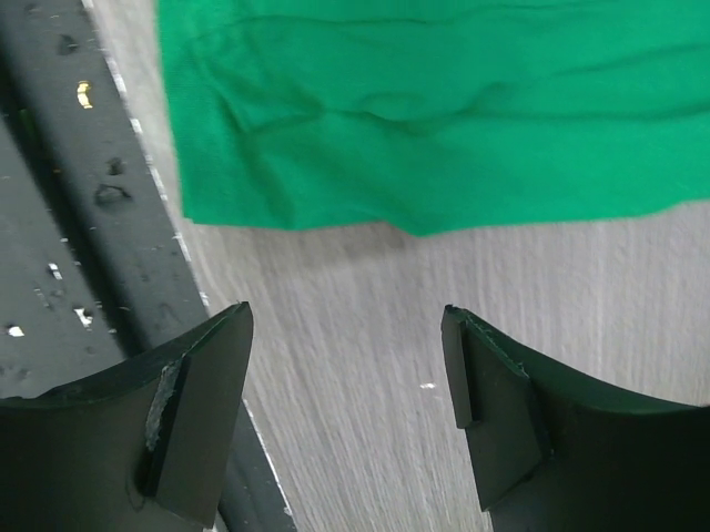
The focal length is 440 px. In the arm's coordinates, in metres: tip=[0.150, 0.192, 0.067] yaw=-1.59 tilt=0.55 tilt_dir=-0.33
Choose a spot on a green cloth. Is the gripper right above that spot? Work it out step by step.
Green cloth: at (423, 128)
Where the gripper would land: (328, 263)
Gap right in the picture ≈ 0.037 m
Gap up in the picture ≈ 0.061 m
Picture right, in the arm's axes = (cos(yaw), sin(yaw)) = (cos(-1.59), sin(-1.59)) = (-0.019, -1.000)
Picture up, in the arm's axes = (-sin(yaw), cos(yaw)) = (1.000, -0.019)
Move = gap right * picture right + gap up * picture up = 0.037 * (-0.019, -1.000) + 0.061 * (1.000, -0.019) = (0.060, -0.038) m
Goal = tip + move = (0.150, 0.192) + (0.060, -0.038) = (0.210, 0.154) m
Length of the move = sqrt(0.060^2 + (-0.038)^2) = 0.071 m
Lined up (within 0.02 m)? 0.071 >= 0.02, so no
